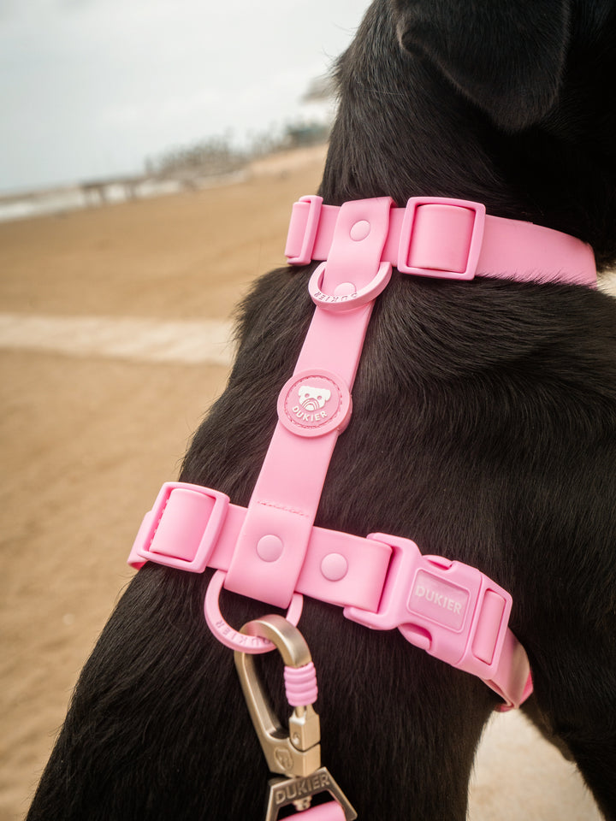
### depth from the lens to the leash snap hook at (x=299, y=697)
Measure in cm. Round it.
31

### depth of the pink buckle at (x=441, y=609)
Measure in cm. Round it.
33

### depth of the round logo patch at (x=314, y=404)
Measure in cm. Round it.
34

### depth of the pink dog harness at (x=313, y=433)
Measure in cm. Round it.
34

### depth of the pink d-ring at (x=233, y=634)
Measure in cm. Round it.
32

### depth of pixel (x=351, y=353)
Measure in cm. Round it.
35

